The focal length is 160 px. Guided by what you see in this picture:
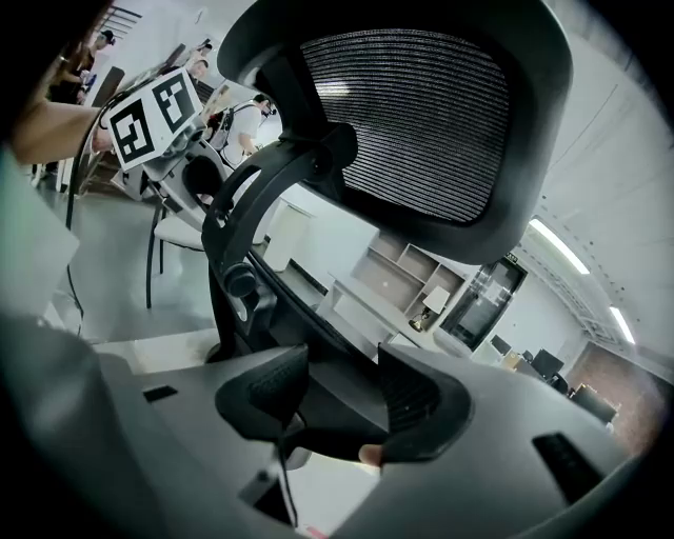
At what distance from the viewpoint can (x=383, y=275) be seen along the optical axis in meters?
1.49

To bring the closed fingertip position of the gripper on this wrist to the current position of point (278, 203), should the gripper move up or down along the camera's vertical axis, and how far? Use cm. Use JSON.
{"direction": "up", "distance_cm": 92.4}

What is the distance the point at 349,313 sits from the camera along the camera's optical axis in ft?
5.08

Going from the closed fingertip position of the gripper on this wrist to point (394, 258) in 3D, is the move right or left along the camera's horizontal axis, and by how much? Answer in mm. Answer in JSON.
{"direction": "right", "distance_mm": 504}

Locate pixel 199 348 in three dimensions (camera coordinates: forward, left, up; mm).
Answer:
(606, 722, -416)

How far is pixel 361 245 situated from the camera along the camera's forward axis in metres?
1.51

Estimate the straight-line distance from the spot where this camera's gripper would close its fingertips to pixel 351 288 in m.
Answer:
1.14

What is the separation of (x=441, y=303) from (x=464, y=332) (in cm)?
356.9

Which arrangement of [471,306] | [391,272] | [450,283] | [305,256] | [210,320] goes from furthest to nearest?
[471,306]
[305,256]
[391,272]
[450,283]
[210,320]

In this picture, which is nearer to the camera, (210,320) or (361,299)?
(210,320)

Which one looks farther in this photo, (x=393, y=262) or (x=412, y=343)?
(x=393, y=262)

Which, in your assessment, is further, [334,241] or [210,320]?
[334,241]

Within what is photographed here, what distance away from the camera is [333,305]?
1602 millimetres

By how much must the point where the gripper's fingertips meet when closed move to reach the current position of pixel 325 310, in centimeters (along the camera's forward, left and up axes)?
(142.4, 13.4, -36.0)

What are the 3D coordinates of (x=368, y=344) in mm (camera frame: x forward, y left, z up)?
(1400, -261, -722)

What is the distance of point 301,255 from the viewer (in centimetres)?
190.3

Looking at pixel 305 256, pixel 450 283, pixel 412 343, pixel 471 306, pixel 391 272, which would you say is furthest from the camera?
pixel 471 306

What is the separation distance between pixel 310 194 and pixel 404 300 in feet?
5.37

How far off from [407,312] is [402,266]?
405 millimetres

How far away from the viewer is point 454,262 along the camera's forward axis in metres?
1.19

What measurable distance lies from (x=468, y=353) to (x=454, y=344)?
0.47 meters

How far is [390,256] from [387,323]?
63.9cm

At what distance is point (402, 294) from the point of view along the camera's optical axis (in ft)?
4.58

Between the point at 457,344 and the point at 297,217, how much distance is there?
178.24 inches

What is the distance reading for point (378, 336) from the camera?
1418 millimetres

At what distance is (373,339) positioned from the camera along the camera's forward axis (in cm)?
143.2

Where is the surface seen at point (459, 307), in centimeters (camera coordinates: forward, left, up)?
(334.6, -295.4, -98.8)
